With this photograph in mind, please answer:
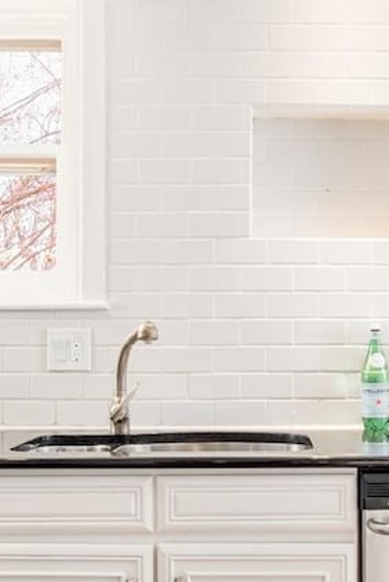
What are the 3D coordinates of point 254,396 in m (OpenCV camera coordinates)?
(0.18, 0.32, 3.01)

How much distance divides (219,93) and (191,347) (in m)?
0.77

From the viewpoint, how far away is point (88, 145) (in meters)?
3.05

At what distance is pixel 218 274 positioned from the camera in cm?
303

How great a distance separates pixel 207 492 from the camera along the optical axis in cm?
238

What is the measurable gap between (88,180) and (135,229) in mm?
202

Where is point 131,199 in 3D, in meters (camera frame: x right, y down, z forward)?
(-0.19, -0.27, 3.05)

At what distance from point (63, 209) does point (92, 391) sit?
0.59m

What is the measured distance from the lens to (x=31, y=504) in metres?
2.41

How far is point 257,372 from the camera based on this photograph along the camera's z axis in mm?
3008

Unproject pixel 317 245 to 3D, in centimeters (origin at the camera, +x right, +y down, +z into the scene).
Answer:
(37, -14, 301)

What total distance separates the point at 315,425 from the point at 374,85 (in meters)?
1.05

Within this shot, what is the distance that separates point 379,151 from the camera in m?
3.17

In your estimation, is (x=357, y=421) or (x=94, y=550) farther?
(x=357, y=421)

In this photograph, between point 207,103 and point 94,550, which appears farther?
point 207,103

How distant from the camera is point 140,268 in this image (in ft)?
9.98

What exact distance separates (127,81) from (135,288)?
63cm

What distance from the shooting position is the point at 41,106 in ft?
10.7

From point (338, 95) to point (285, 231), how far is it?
452mm

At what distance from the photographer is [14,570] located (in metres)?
2.39
